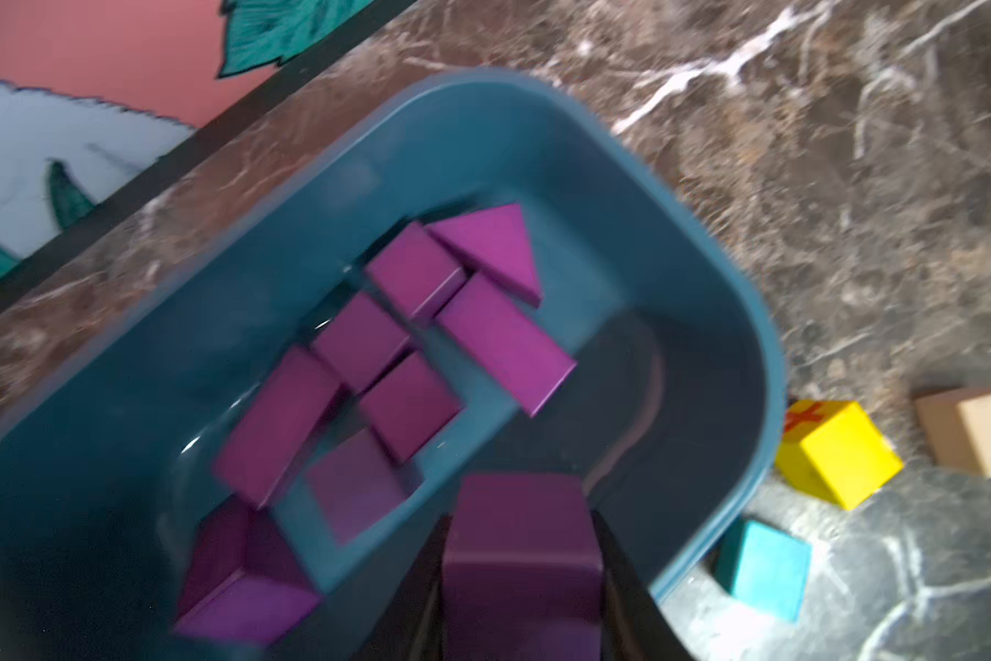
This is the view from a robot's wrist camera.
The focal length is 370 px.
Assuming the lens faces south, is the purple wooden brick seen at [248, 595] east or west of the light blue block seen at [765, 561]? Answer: East
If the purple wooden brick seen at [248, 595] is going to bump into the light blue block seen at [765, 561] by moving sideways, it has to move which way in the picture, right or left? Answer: Right
